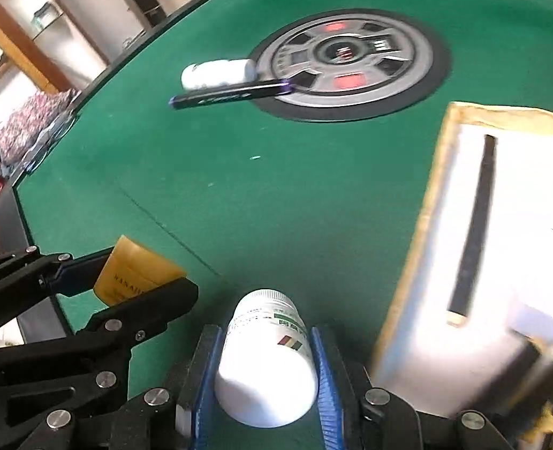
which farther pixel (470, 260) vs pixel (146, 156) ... pixel (146, 156)
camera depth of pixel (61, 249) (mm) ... 307
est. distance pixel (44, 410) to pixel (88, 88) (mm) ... 596
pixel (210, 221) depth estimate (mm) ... 255
